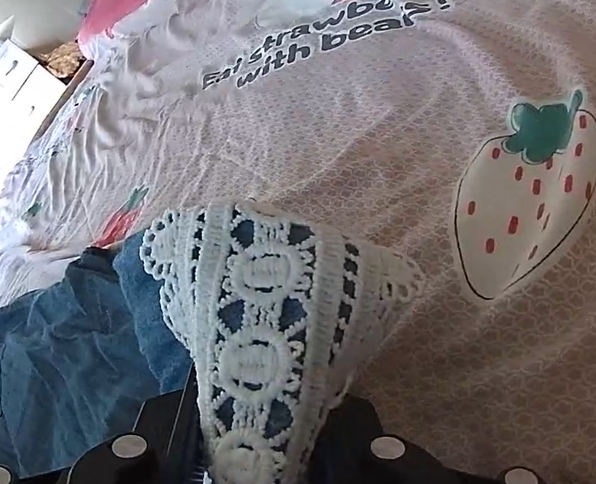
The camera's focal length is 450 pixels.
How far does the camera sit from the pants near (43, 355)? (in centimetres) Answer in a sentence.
Measured from the camera, the pants near (43, 355) is 24.5 centimetres away.
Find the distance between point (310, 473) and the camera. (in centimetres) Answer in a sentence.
The camera is separated from point (310, 473) by 7.6 centimetres.
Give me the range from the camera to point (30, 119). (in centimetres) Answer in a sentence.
In this image, the depth of point (30, 119) is roughly 159.0 centimetres.
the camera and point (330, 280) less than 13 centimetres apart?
Yes.
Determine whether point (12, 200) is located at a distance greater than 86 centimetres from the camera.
No.
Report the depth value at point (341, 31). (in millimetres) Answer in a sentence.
The estimated depth of point (341, 31) from the camera is 270 millimetres.
